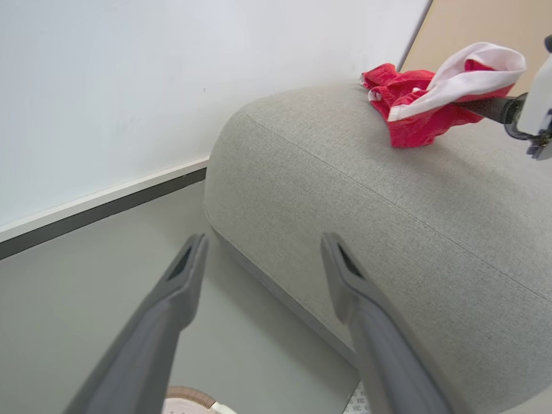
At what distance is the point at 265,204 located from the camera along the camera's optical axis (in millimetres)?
416

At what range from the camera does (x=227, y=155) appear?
446 mm

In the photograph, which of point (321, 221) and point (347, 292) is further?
point (321, 221)

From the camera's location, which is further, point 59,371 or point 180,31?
point 180,31

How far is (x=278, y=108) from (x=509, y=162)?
34.9cm

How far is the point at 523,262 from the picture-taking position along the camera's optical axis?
0.984 feet

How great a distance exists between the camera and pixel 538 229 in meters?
0.33

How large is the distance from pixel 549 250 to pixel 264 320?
42.0cm

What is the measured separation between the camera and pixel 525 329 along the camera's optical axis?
0.29m

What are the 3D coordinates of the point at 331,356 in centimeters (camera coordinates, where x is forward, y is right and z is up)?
(49.8, 10.1, -27.0)

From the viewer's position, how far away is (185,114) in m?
0.65

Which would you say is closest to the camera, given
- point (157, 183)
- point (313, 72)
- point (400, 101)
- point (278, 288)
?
point (400, 101)

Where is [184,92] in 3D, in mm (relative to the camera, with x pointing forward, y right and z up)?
(611, -200, 251)

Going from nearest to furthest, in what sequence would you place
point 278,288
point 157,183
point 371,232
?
point 371,232 < point 278,288 < point 157,183

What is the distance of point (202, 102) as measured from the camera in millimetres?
664

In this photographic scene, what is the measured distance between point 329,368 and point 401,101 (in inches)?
17.27

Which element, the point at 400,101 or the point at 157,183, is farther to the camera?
the point at 157,183

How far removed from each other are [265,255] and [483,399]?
330 mm

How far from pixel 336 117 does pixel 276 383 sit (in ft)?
1.42

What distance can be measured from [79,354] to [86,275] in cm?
15.2

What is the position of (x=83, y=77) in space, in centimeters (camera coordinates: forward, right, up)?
(43.9, -31.5, 21.4)

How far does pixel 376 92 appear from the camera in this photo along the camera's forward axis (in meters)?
0.47

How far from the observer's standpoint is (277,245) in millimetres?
428
